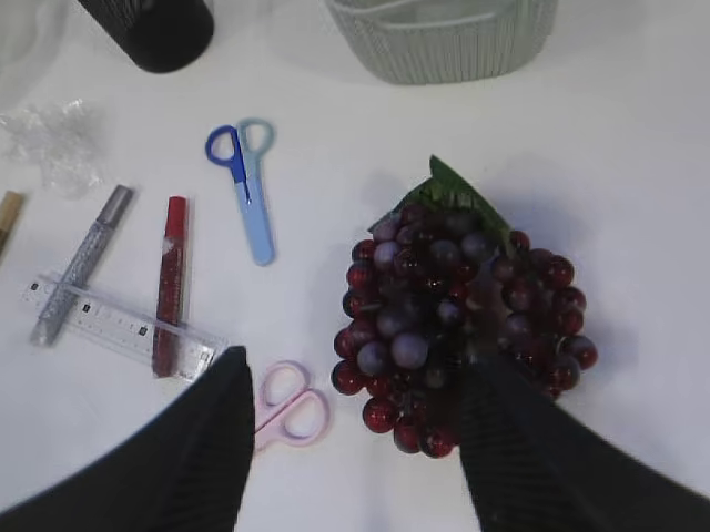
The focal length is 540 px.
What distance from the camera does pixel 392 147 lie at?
1.276 feet

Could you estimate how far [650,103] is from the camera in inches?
14.04

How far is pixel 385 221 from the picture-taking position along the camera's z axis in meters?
0.348

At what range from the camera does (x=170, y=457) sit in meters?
0.076

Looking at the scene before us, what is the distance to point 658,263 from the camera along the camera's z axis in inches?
12.57

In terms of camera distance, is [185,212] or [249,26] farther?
[249,26]

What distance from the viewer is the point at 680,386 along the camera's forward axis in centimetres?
29.5

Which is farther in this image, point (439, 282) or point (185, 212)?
point (185, 212)

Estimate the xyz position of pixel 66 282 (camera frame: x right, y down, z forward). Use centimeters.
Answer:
(-21.0, 2.7, 39.6)

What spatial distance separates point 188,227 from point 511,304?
0.780 feet

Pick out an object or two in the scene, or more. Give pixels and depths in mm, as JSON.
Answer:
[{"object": "crumpled plastic sheet", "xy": [53, 141], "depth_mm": 464}]

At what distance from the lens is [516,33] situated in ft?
1.107

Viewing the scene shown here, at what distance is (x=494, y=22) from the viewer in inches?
12.67

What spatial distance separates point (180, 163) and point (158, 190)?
2.7 cm

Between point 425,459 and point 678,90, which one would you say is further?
point 678,90

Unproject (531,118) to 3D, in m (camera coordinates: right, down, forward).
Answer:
(0.119, -0.087, 0.372)

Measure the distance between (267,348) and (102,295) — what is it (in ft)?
0.453

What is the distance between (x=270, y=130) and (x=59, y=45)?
0.249 m
